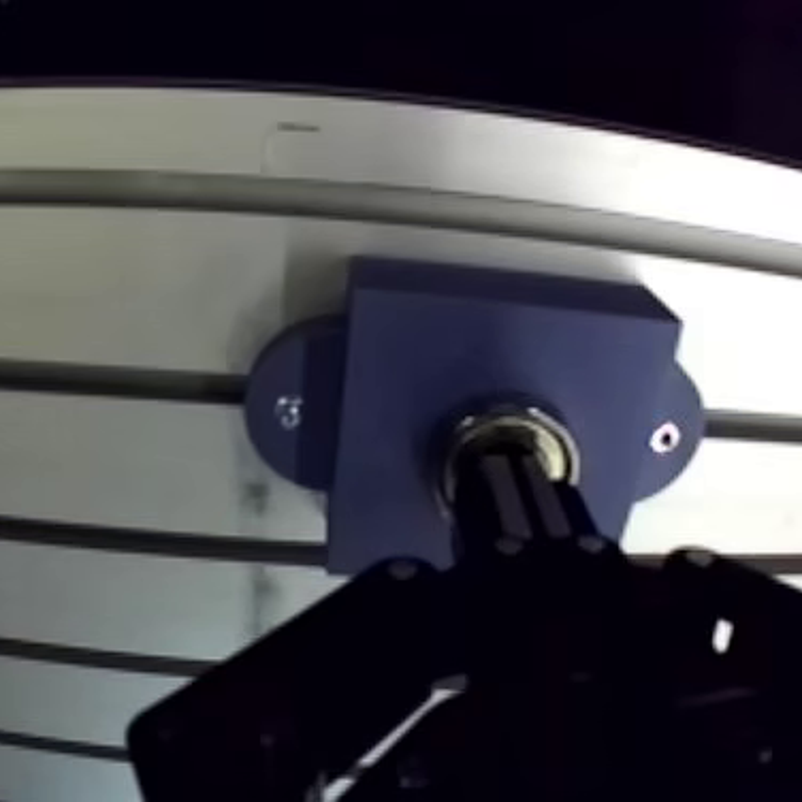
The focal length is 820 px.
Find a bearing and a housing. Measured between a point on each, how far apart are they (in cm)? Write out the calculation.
Bearing: at (517, 412), depth ≈ 17.7 cm
Housing: at (406, 363), depth ≈ 17.6 cm
Difference in the image plane ≈ 2.6 cm
Depth difference = 17.7 - 17.6 = 0.1 cm
Distance = √(difference in the image plane² + depth difference²) = √(2.6² + 0.1²) = 2.6 cm
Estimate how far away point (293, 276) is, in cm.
19.2
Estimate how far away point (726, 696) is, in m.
0.089
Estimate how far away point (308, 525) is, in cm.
22.4
